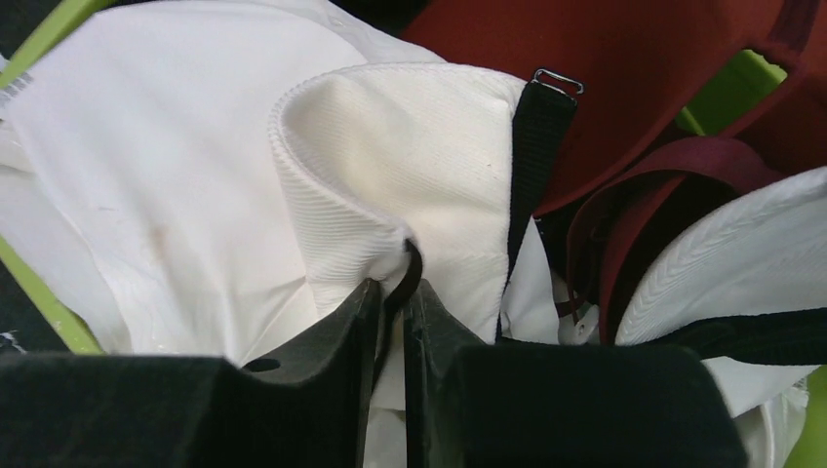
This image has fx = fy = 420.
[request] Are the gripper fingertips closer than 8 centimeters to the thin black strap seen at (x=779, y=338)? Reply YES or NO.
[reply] NO.
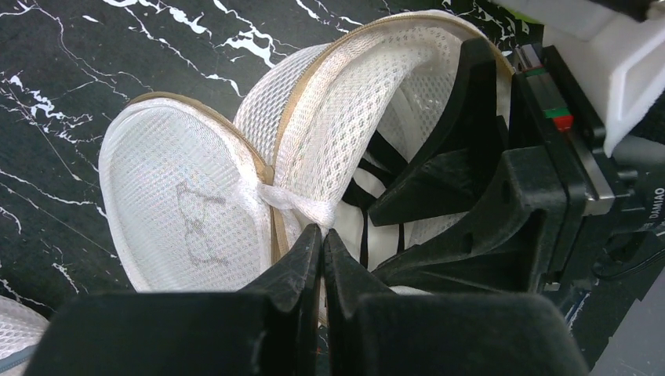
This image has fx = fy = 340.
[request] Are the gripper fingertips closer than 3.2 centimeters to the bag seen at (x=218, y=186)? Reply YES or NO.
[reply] NO.
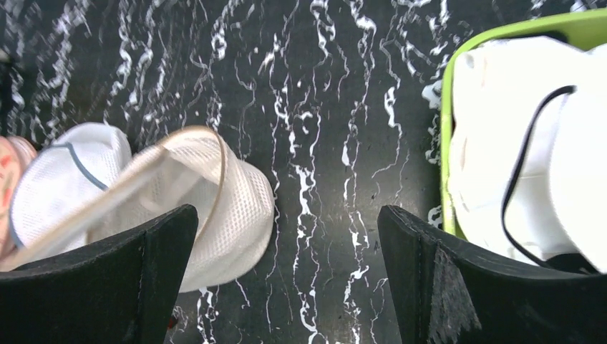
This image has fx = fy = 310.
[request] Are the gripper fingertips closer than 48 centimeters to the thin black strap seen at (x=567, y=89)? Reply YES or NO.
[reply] YES.
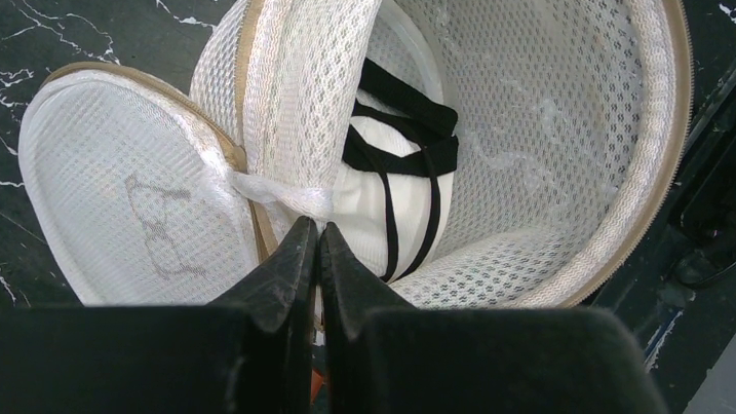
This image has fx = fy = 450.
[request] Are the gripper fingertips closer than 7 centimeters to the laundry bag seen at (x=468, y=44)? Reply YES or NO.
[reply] NO.
